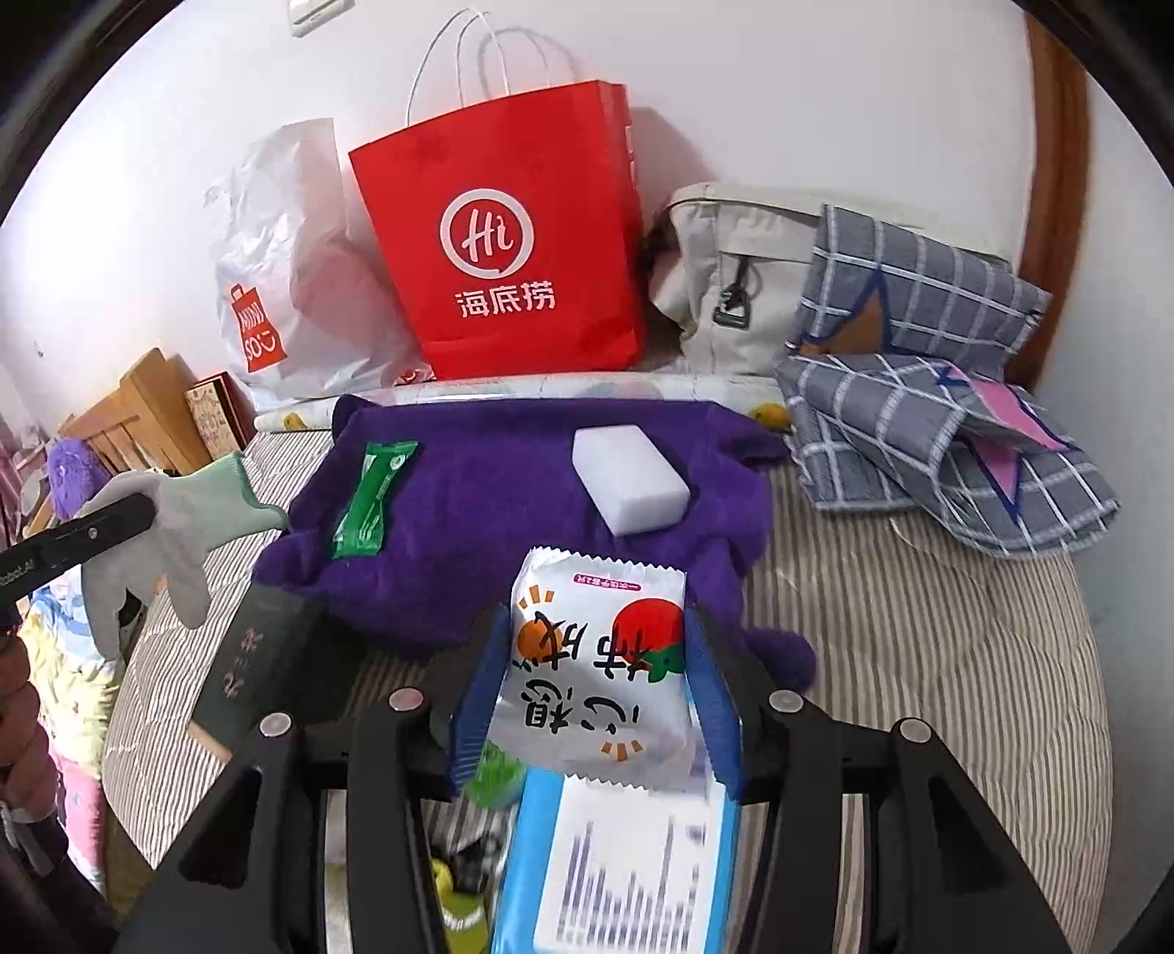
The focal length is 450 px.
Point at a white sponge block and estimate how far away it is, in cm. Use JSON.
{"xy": [637, 492], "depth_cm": 27.1}
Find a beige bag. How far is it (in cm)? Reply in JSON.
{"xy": [731, 249], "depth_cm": 31.4}
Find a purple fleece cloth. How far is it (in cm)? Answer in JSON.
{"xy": [491, 485], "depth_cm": 34.1}
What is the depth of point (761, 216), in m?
0.286
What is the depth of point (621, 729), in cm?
10.5
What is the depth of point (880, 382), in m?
0.214
